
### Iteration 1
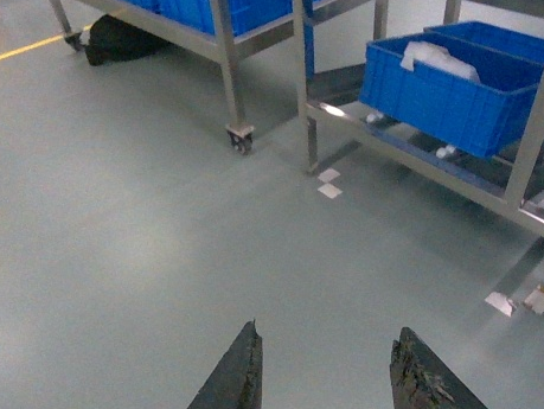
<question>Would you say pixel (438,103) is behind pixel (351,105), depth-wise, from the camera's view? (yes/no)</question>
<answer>no</answer>
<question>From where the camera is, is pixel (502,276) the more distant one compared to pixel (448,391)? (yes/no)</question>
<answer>yes</answer>

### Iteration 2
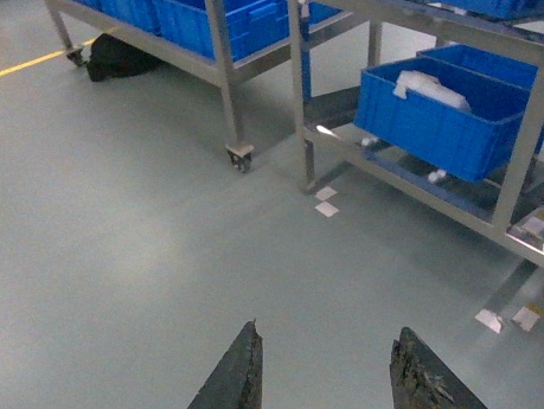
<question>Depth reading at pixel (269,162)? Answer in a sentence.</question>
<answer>I'd estimate 180 centimeters.</answer>
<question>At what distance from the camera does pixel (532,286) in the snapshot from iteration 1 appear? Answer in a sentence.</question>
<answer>I'd estimate 117 centimeters.</answer>
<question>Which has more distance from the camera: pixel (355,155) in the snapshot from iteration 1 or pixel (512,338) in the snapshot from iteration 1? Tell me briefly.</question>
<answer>pixel (355,155) in the snapshot from iteration 1</answer>

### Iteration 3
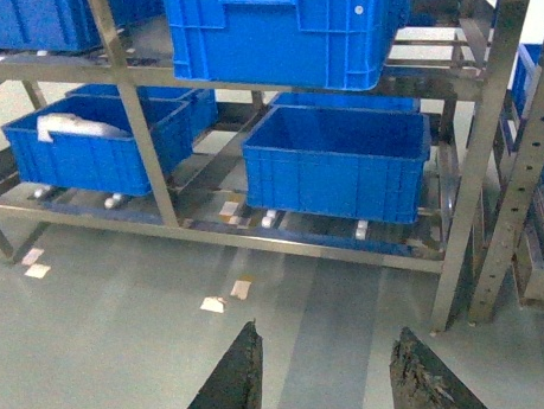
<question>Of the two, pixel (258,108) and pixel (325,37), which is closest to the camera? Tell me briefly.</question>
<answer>Pixel (325,37), it seems.</answer>

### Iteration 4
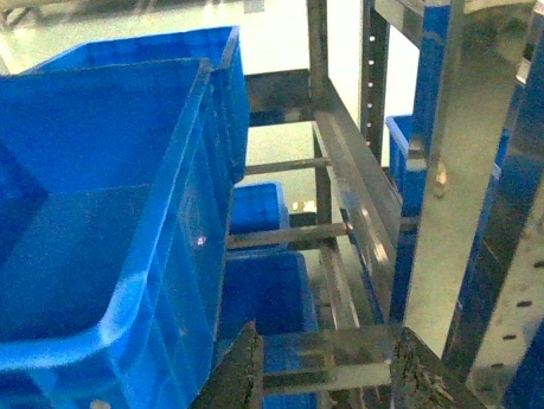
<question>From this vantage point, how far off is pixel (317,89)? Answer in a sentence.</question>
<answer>I'd say 99 centimeters.</answer>
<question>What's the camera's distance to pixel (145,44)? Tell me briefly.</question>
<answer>Somewhere near 99 centimeters.</answer>
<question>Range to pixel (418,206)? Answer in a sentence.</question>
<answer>Pixel (418,206) sits about 29 centimeters away.</answer>
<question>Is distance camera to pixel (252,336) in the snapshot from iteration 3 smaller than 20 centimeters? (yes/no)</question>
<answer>yes</answer>

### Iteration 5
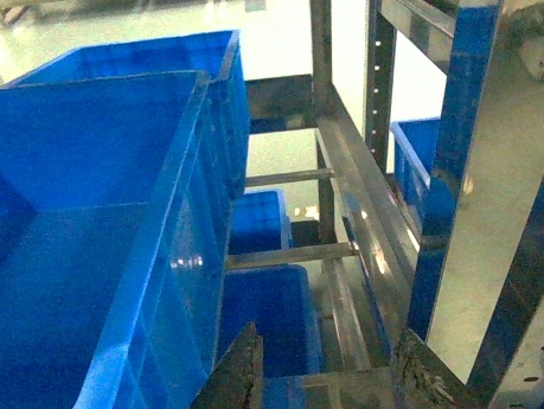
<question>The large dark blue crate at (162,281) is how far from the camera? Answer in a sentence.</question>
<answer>The depth is 27 centimeters.</answer>

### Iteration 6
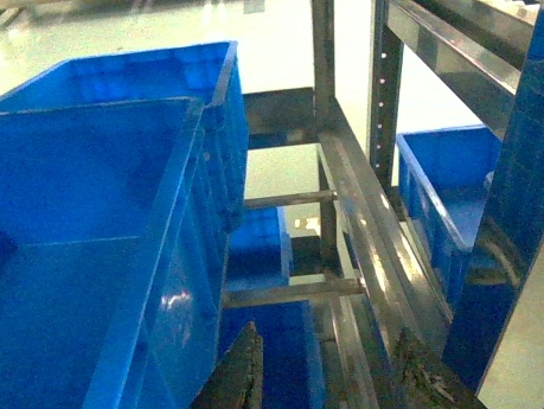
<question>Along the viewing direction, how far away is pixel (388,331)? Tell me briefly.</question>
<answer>Approximately 45 centimeters.</answer>
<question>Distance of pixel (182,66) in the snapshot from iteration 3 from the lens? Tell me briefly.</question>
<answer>Close to 76 centimeters.</answer>
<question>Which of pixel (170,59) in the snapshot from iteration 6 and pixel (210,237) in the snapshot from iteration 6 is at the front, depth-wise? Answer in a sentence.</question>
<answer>Pretty sure it's pixel (210,237) in the snapshot from iteration 6.</answer>
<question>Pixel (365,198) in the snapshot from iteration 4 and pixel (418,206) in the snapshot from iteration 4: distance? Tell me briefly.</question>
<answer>roughly 33 centimeters</answer>
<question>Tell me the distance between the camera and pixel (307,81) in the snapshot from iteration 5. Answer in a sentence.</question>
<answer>Pixel (307,81) in the snapshot from iteration 5 sits about 96 centimeters away.</answer>
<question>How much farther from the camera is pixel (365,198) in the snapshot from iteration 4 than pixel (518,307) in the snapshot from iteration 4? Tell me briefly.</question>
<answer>Roughly 23 centimeters.</answer>
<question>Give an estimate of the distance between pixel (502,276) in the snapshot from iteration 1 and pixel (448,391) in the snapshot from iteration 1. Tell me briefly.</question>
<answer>Estimated: 127 centimeters.</answer>
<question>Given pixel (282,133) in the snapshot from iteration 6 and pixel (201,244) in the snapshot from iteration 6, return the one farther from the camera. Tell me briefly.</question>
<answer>Probably pixel (282,133) in the snapshot from iteration 6.</answer>
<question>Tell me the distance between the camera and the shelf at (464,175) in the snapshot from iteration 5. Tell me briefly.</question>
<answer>Estimated at 20 centimeters.</answer>
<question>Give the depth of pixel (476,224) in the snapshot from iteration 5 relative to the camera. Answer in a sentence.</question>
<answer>The depth is 22 centimeters.</answer>
